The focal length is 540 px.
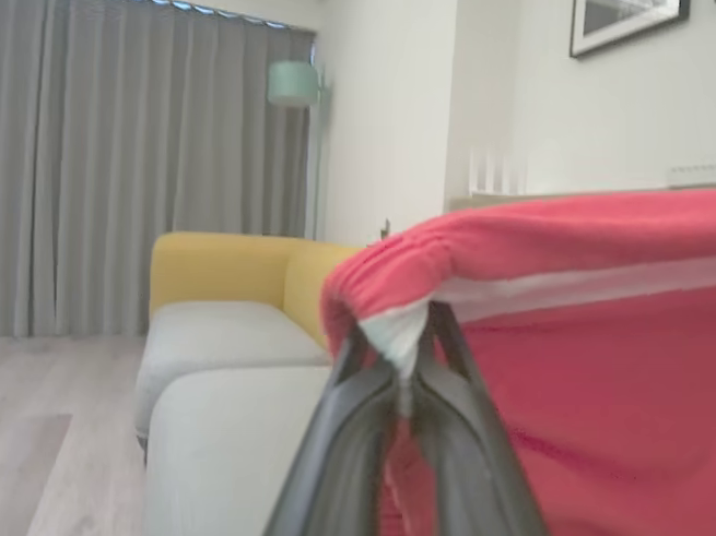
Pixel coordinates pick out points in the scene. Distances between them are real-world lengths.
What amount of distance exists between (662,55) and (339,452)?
5.390 ft

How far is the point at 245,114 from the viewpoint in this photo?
3.562 metres

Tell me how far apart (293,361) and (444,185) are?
80.4 cm

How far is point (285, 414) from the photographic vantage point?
3.703 ft

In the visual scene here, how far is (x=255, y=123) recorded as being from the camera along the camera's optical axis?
3588mm

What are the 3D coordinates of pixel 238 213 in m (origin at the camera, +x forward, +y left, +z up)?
(3.597, 0.780, 0.364)

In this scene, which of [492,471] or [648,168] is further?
[648,168]

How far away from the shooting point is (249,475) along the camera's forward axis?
2.817ft

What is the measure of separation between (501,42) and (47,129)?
2.626m

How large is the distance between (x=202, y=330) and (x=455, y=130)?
3.758 ft

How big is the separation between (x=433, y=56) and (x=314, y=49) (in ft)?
6.250

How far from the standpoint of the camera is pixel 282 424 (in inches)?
42.38

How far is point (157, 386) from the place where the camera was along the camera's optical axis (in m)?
1.632

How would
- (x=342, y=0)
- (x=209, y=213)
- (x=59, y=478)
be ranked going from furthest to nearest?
(x=209, y=213) → (x=342, y=0) → (x=59, y=478)

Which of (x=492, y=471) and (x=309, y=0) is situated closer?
(x=492, y=471)

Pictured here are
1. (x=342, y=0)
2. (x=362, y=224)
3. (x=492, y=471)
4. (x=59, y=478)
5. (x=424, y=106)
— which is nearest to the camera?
(x=492, y=471)

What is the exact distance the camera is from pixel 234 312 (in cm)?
232.2

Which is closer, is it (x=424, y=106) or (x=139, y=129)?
(x=424, y=106)

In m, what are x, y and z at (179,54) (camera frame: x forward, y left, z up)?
(3.390, 1.106, 1.339)

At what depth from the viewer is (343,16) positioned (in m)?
3.083

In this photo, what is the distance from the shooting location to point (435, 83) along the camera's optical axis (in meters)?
1.961

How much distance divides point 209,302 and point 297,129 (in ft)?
5.400

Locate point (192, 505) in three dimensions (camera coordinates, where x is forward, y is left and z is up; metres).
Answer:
(0.798, 0.240, -0.348)
